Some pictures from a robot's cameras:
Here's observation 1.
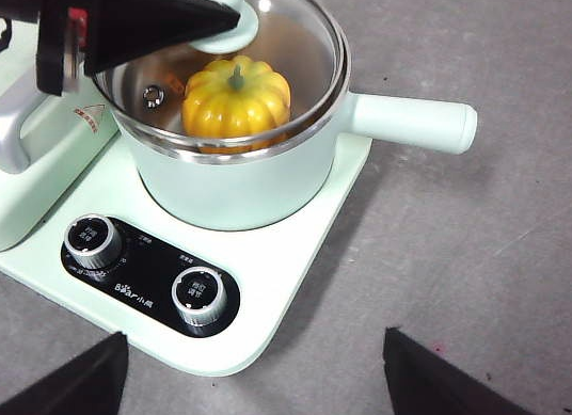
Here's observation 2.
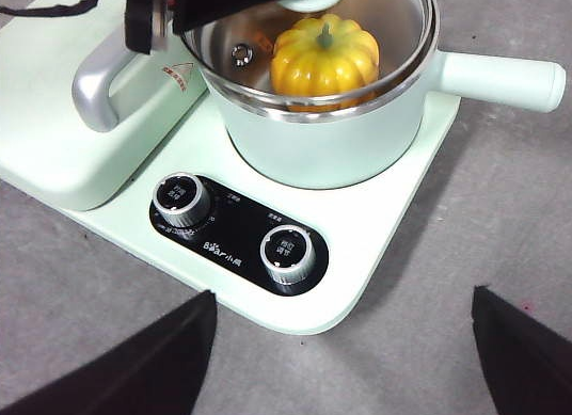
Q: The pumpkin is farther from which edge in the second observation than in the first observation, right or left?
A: Left.
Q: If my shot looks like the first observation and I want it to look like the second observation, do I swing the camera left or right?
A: Left.
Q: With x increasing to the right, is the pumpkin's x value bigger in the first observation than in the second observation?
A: No.
